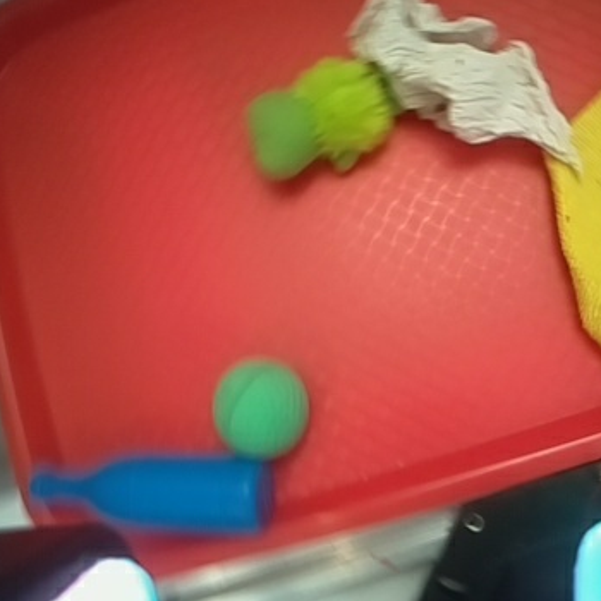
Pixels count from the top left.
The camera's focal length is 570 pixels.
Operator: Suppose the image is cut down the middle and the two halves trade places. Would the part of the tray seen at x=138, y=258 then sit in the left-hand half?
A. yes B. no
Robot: B
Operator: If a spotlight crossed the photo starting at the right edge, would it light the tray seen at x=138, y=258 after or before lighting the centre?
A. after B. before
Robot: A
